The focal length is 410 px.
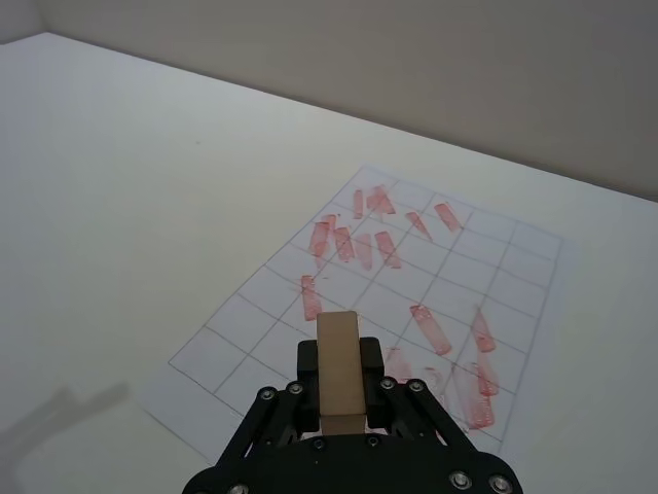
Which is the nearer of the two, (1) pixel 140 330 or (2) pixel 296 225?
(1) pixel 140 330

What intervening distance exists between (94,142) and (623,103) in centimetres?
51.5

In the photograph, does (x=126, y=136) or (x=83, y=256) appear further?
(x=126, y=136)

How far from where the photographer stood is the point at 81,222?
35.0cm

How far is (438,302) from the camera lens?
0.29 m

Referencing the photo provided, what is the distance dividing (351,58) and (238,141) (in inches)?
6.03

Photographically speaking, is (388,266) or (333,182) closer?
(388,266)

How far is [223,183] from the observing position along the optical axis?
38.7cm

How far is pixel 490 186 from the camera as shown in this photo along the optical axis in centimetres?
38.5

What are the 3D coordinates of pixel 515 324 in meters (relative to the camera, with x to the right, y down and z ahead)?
(0.133, 0.054, 0.282)

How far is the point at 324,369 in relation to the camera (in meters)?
0.16

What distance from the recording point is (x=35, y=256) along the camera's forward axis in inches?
12.75

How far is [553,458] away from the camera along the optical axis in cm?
22.3

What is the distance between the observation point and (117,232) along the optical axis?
1.126 ft

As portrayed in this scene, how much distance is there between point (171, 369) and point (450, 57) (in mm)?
368

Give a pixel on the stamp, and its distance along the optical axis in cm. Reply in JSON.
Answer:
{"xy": [338, 355], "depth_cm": 16.0}

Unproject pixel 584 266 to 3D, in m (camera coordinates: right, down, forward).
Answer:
(0.206, 0.015, 0.319)

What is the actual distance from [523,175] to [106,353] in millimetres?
391
